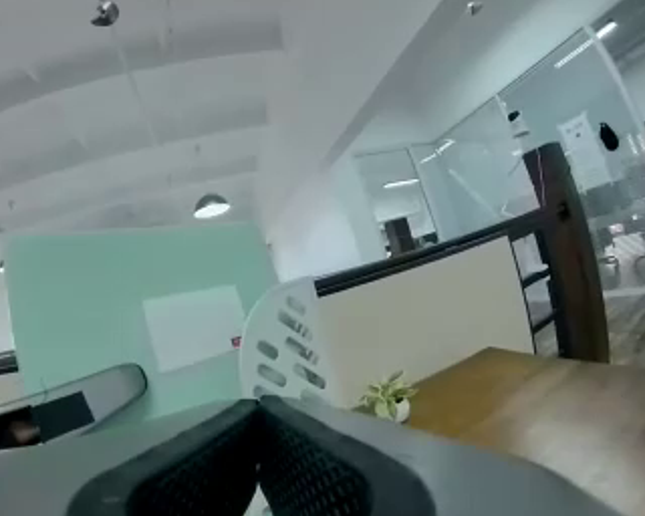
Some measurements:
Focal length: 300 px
**Question:** From the camera's viewpoint, is the file holder near (275, 331) closer in than the folder near (127, 309)? Reply YES or NO.
**Answer:** NO

**Question:** Tell me how far into the scene the small plant near (385, 394) sits, measured from the camera. A rough figure will do.
**Answer:** 0.5 meters

**Question:** Estimate the real-world distance between the small plant near (385, 394) and the file holder near (275, 331). A rough figure will do.
**Answer:** 0.4 meters

**Question:** Where along the depth axis is the surface at (138, 164), counting from the camera? A rough figure will do.
**Answer:** 4.1 meters

**Question:** what is distance of the surface at (412, 123) to the camera
A rough figure will do.
**Answer:** 3.9 meters

**Question:** So how far away from us is the surface at (402, 130) in this picture? A rough figure will do.
**Answer:** 3.9 meters

**Question:** how far past the surface at (236, 321) is the surface at (160, 166), depth-wise
A rough figure will do.
**Answer:** 4.1 meters

**Question:** Tell me: the surface at (488, 77) or the surface at (466, 160), which is nearer the camera?
**Answer:** the surface at (488, 77)

